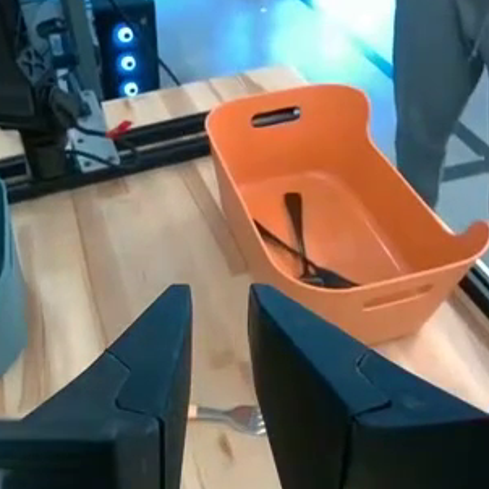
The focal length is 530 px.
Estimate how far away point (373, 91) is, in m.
2.339
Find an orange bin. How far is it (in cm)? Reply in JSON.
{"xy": [292, 144], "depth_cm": 62.3}
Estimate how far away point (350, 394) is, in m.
0.064
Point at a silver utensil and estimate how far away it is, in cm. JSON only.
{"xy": [242, 418], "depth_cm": 43.7}
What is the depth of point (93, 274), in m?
0.567
